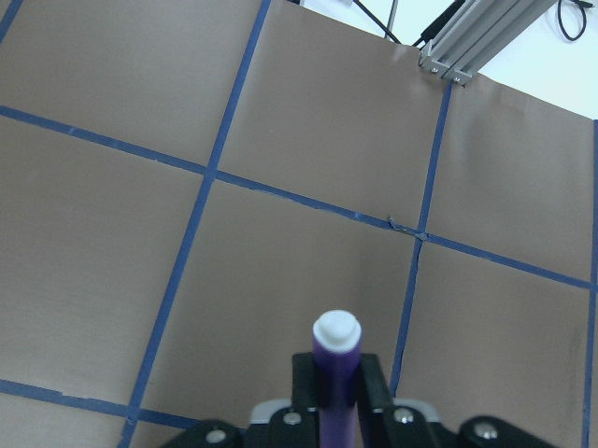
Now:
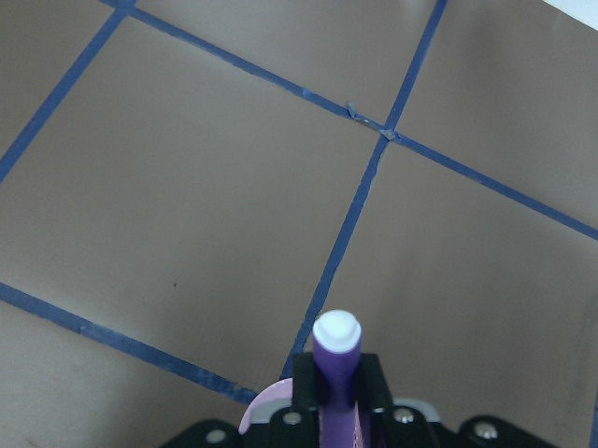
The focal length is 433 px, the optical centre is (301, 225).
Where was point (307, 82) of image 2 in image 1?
[357, 206]
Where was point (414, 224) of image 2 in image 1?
[450, 304]
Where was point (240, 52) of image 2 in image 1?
[304, 192]
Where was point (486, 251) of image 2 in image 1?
[500, 313]
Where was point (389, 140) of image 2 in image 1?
[422, 241]
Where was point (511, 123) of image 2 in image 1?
[506, 206]
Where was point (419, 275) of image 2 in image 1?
[458, 342]
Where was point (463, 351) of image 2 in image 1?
[495, 390]
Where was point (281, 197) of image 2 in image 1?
[356, 305]
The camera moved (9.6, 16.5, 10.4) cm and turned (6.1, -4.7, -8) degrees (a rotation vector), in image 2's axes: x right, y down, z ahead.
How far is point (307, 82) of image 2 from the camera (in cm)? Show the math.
Match in image 1: (357, 206)
Lens distortion: small
With the camera's turn undone = (357, 206) rotated by (-6.1, 4.7, 8) degrees = (393, 263)
Parallax in y = 263 - 82 = 181 px
Pixels from centre = 263 - 225 = 38 px
Depth = (focal length * move down - pixels from centre * move ahead) / parallax = (433 * 16.5 - 38 * 10.4) / 181 = (7144.5 - 395.2) / 181 = 6749.3 / 181 = 37.3 cm
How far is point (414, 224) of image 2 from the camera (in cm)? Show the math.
Match in image 1: (450, 304)
Lens distortion: small
With the camera's turn undone = (450, 304) rotated by (-6.1, 4.7, 8) degrees = (479, 380)
Parallax in y = 380 - 224 = 156 px
Pixels from centre = 380 - 225 = 155 px
Depth = (focal length * move down - pixels from centre * move ahead) / parallax = (433 * 16.5 - 155 * 10.4) / 156 = (7144.5 - 1612) / 156 = 5532.5 / 156 = 35.5 cm
